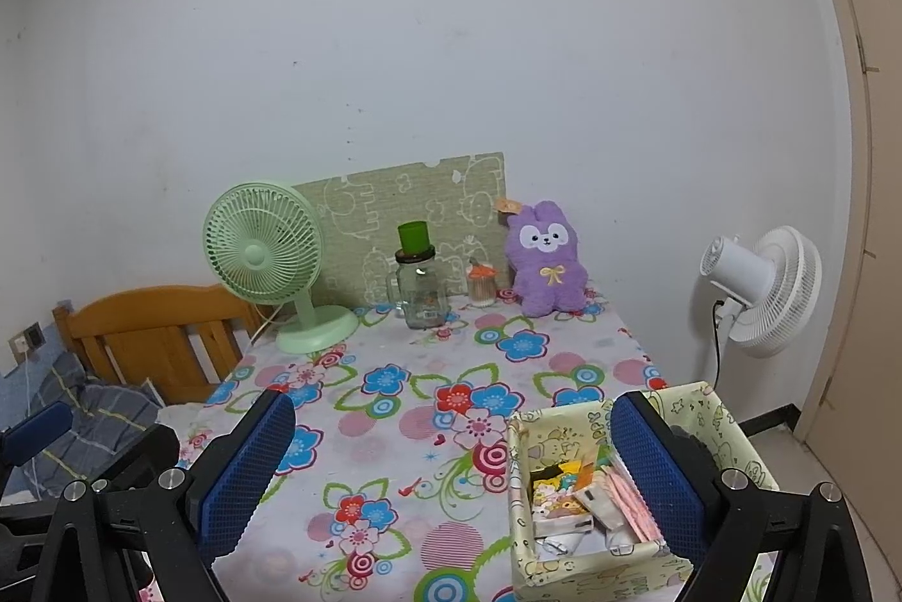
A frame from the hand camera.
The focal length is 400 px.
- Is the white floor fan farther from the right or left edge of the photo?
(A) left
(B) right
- (A) left
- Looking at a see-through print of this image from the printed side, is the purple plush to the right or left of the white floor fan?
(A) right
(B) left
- (B) left
